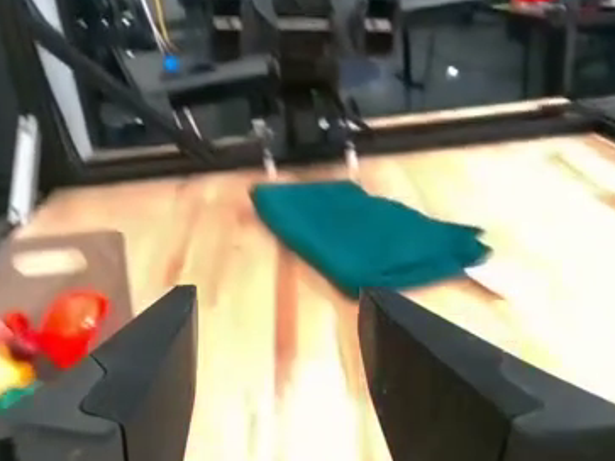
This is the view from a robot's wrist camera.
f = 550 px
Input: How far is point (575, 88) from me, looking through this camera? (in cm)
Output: Approx. 394.2cm
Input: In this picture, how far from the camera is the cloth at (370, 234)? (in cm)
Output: Approx. 52.0cm
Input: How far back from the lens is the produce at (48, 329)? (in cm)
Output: Approx. 35.8cm
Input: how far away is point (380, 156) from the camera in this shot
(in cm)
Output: Approx. 74.4cm
